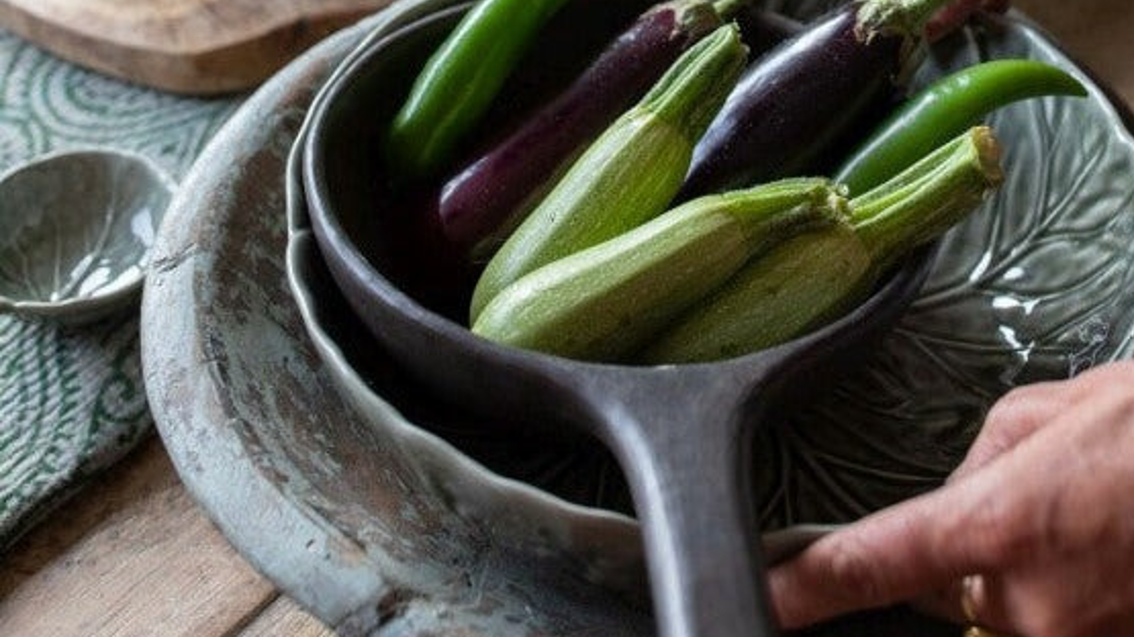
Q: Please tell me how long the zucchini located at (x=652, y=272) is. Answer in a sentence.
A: I'd guess 5.2 in.
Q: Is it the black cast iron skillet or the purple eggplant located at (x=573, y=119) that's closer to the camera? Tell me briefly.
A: The black cast iron skillet.
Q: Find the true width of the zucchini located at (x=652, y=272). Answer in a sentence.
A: My estimate is 1.3 in.
